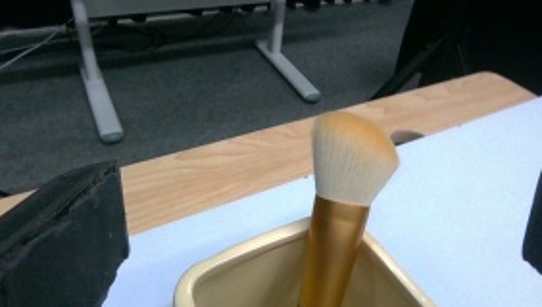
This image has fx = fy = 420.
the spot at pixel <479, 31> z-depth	4.3 ft.
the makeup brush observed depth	0.5 ft.
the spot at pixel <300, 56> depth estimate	6.2 ft.
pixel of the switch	Not in this picture.
